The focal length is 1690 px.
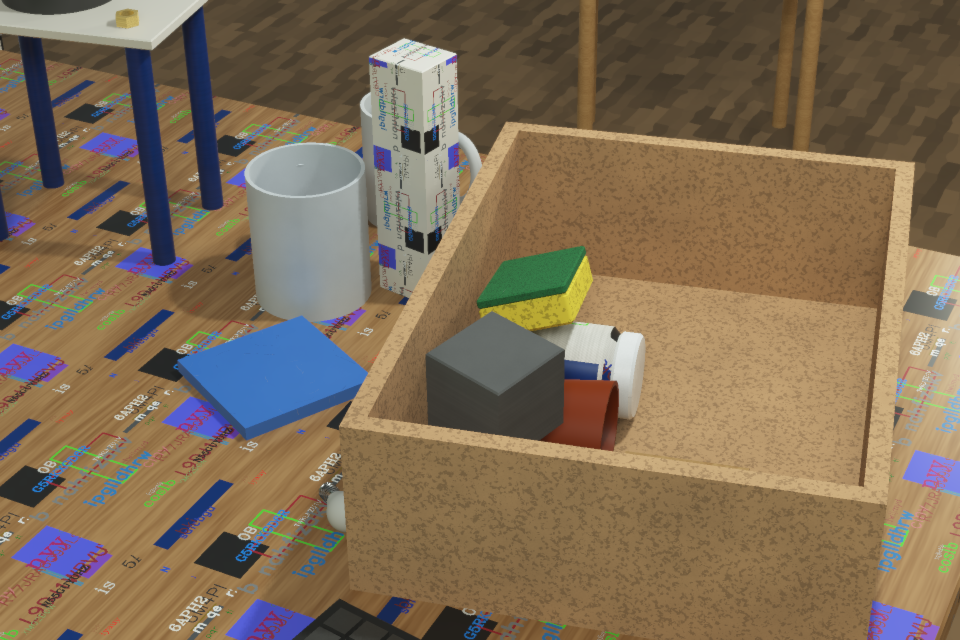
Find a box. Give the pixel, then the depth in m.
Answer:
(413,157), 1.216 m

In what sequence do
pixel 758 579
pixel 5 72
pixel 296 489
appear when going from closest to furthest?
pixel 758 579 < pixel 296 489 < pixel 5 72

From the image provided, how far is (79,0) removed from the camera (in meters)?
1.267

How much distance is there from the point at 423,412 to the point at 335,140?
0.499 meters

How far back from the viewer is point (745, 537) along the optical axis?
2.999 feet

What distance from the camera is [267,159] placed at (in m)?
1.267

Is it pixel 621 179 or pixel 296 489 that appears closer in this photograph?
pixel 296 489

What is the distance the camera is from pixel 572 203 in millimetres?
1279

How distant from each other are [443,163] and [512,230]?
0.085 m

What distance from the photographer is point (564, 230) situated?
1.293 m

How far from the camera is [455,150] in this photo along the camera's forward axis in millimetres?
1238

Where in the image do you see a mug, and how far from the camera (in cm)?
(309,231), 121.9 cm

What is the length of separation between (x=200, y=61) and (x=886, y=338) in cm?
60.7

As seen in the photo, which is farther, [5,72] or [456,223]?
[5,72]

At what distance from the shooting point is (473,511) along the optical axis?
0.952m

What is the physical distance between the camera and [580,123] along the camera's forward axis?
9.739 ft

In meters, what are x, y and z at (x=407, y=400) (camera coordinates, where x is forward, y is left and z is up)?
(1.035, 0.044, -0.049)

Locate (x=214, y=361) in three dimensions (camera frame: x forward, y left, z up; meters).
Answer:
(1.199, 0.188, -0.029)

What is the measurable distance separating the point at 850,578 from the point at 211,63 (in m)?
2.936
